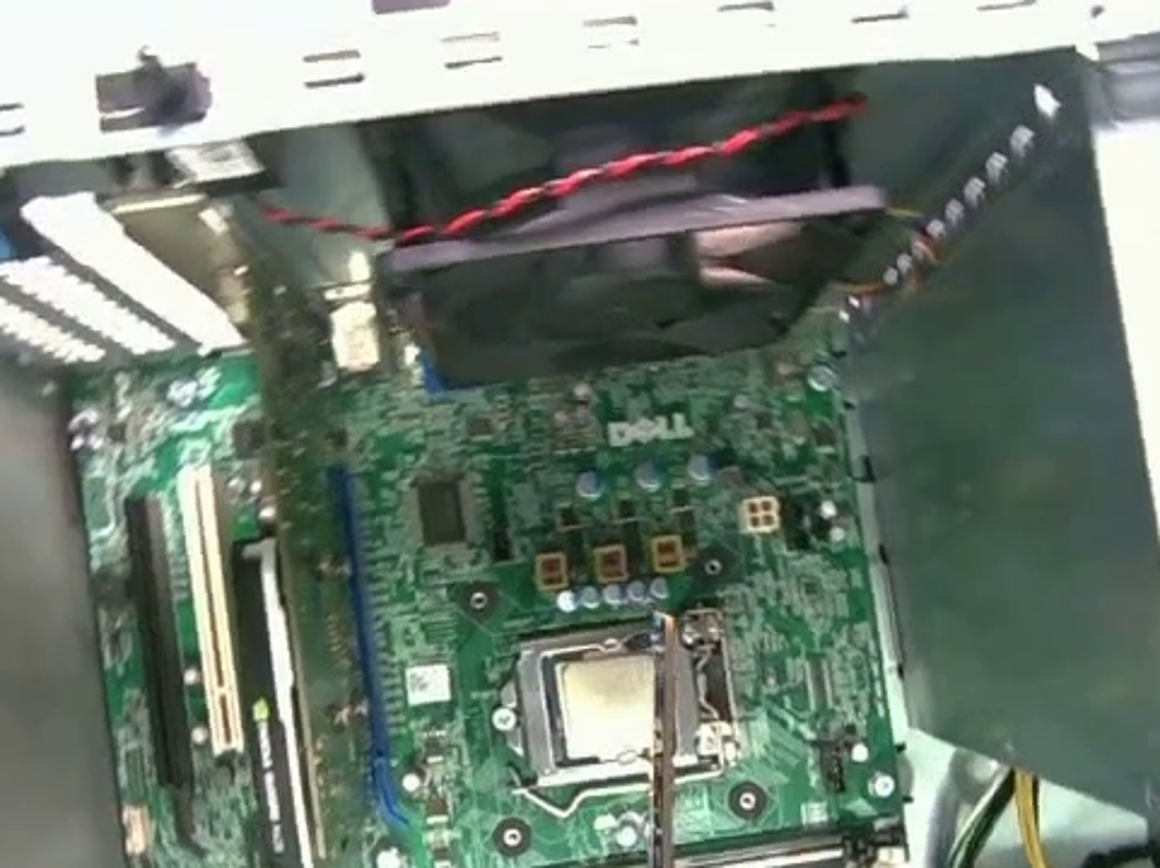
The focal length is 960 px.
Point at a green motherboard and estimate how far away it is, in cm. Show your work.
Position in the image: (379, 589)
Edge pixels: (109, 710), (873, 639)
Span in pixels = sqrt((873 - 109)^2 + (710 - 639)^2) = 767 px
Actual span ≈ 24.2 cm
Distance from the camera = focal length * actual span / span in pixels = 960 * 24.2 / 767 = 30.3 cm
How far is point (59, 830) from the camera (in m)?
0.266
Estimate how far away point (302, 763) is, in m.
0.229
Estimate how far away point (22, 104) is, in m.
0.146
